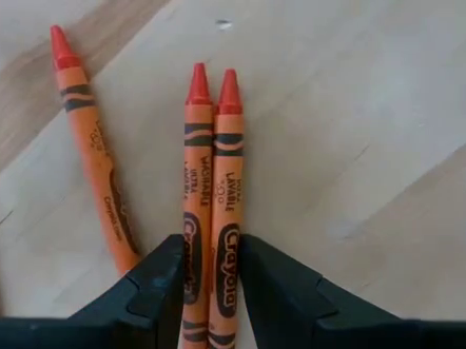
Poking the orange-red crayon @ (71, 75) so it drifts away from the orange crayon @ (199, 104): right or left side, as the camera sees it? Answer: right
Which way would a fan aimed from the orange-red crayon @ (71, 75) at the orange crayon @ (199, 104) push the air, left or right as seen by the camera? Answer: right
